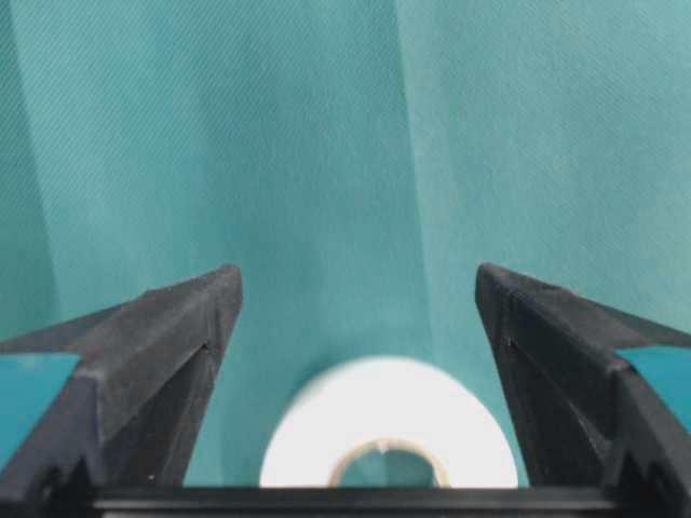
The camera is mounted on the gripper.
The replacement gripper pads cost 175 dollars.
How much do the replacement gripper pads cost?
They cost 175 dollars.
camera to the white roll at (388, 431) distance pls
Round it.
roughly 20 cm
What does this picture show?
It shows a white ring-shaped roll on a teal-green cloth, between two dark gripper fingers.
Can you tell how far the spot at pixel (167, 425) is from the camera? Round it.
roughly 13 cm
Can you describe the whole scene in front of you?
A round white object that looks like a roll of tape, with a tan inner ring, lies on a teal-green cloth. My two dark gripper fingers reach in from the lower left and lower right, and a dark bar along the bottom edge hides part of the roll.
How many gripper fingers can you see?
Two.
